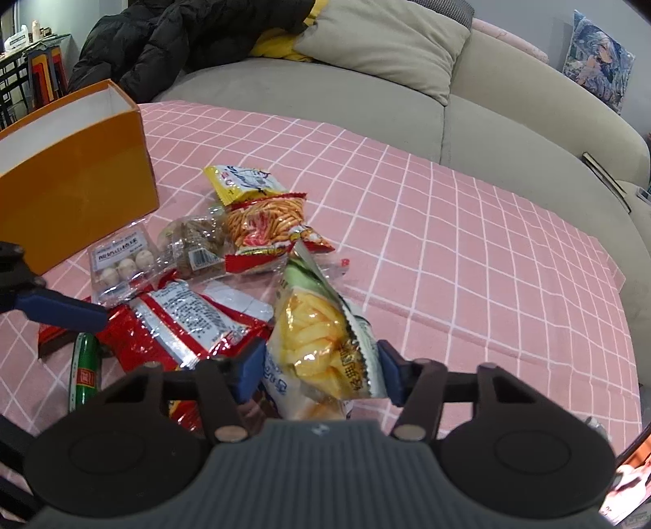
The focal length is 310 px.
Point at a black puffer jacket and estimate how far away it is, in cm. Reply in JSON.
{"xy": [141, 46], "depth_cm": 49.6}
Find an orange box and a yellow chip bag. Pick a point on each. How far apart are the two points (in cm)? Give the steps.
Orange box: pixel (75, 164), depth ≈ 18.5 cm
Yellow chip bag: pixel (322, 362), depth ≈ 12.4 cm
Offset in the image plane ≈ 24.9 cm
Depth offset = 18.5 - 12.4 = 6.1 cm
Distance = √(offset in the image plane² + depth offset²) = √(24.9² + 6.1²) = 25.6 cm
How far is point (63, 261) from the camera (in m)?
0.226
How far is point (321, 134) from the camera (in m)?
0.441
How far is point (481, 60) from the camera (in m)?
0.734
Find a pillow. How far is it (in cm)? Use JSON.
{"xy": [398, 41], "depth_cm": 64.5}
